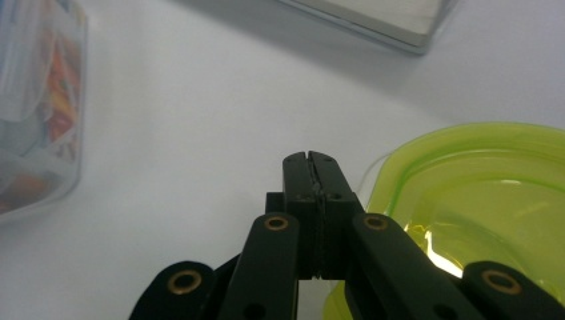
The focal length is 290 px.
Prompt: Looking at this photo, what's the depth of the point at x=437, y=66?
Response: 7.3 inches

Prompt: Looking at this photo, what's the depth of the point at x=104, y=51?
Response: 9.2 inches

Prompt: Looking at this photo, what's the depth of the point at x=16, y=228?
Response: 6.9 inches

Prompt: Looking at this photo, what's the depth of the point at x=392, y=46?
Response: 7.7 inches

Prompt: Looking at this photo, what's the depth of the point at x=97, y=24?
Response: 9.8 inches

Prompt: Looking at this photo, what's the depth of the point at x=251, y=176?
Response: 6.7 inches

